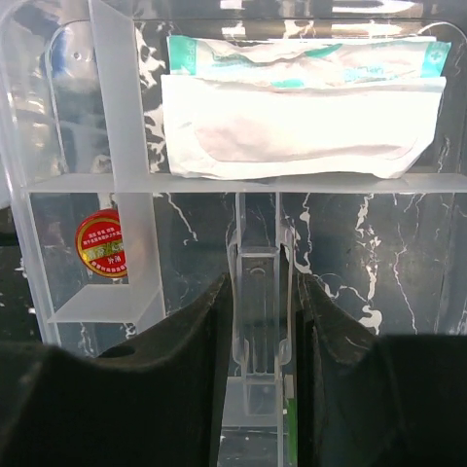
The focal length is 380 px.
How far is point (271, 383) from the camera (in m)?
0.156
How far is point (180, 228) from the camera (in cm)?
27.5
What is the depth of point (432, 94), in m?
0.117
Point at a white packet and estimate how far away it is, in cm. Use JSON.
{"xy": [298, 126], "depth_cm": 12.0}
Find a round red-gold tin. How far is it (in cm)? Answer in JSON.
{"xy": [101, 242], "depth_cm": 14.1}
